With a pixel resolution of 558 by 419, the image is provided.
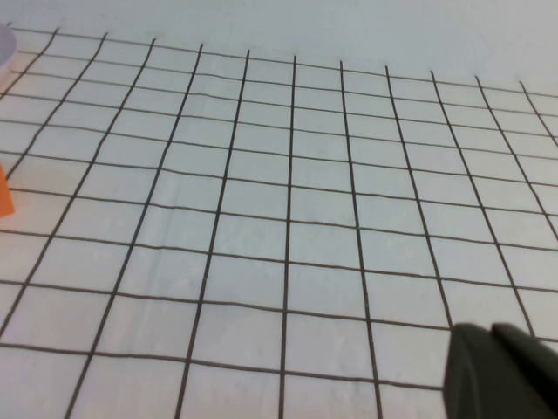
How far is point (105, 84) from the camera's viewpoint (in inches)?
16.87

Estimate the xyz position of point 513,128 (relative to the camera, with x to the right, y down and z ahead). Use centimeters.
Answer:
(20.9, -7.5, 45.9)

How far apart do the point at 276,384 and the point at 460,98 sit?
0.344 meters

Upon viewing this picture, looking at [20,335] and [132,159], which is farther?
[132,159]

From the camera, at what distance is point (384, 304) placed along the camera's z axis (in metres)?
0.300

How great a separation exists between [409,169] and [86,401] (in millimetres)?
271

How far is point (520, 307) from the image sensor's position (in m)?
0.311

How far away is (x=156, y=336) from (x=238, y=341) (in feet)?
0.135

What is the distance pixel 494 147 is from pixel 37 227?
1.141ft

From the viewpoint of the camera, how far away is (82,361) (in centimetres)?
25.1

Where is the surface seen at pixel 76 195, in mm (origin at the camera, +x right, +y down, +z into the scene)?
(-122, -12, 331)

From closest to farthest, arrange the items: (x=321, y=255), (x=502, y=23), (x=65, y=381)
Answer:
(x=65, y=381) → (x=321, y=255) → (x=502, y=23)

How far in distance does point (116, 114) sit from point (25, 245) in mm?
140

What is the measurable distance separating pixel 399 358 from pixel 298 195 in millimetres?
130

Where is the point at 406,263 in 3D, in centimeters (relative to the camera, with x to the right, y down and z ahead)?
(8.3, 2.9, 32.6)

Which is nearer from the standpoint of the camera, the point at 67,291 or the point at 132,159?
the point at 67,291

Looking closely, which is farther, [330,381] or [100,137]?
[100,137]

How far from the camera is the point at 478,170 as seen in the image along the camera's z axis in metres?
0.407

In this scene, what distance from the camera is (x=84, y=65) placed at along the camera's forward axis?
1.458 feet

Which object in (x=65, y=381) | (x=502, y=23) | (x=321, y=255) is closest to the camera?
(x=65, y=381)

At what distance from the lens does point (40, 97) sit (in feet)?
1.324

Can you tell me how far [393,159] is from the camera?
15.90 inches

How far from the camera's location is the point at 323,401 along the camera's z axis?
0.825 feet
